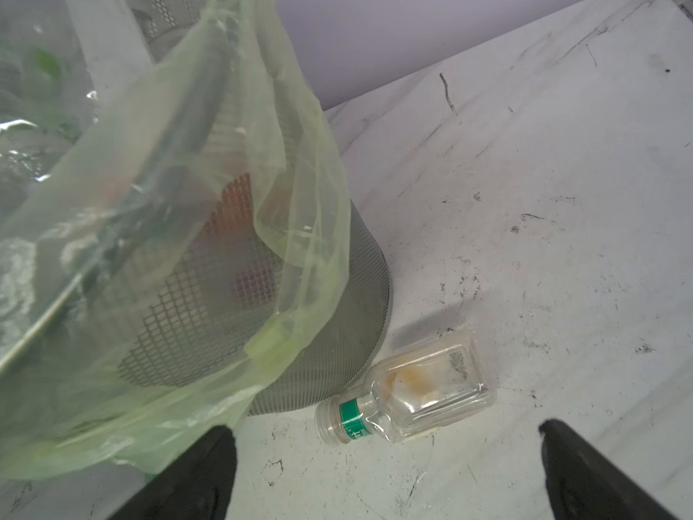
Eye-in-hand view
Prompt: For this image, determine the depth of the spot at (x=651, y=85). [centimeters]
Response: 31.2 cm.

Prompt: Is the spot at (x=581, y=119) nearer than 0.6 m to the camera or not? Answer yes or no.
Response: yes

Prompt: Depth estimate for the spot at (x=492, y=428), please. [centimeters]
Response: 27.3 cm, roughly.

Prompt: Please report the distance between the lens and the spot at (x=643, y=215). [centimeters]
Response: About 27.6 cm.

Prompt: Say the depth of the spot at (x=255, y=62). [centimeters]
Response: Maybe 11.1 cm.

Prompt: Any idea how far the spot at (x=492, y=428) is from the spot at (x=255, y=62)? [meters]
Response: Straight line: 0.303 m.

